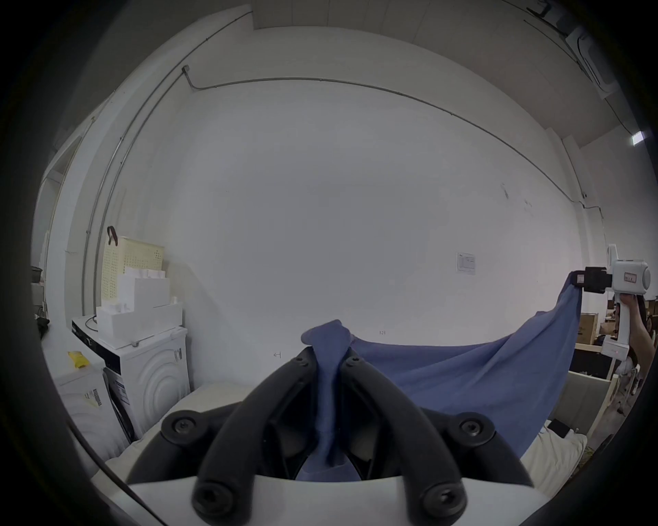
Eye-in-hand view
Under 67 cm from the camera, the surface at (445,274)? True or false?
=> False.
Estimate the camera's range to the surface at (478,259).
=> About 128.1 cm.
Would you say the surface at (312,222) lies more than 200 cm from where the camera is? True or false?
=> False.
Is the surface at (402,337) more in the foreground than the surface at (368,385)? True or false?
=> False.
